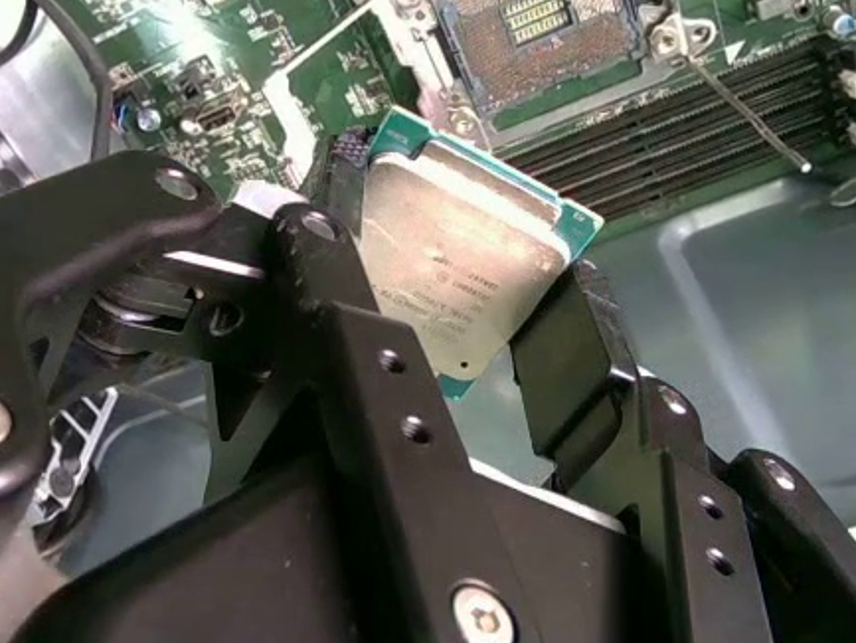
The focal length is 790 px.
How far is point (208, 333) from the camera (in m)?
0.11
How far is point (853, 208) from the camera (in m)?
0.26
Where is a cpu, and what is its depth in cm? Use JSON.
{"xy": [455, 260], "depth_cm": 14.7}
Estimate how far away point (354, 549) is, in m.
0.07
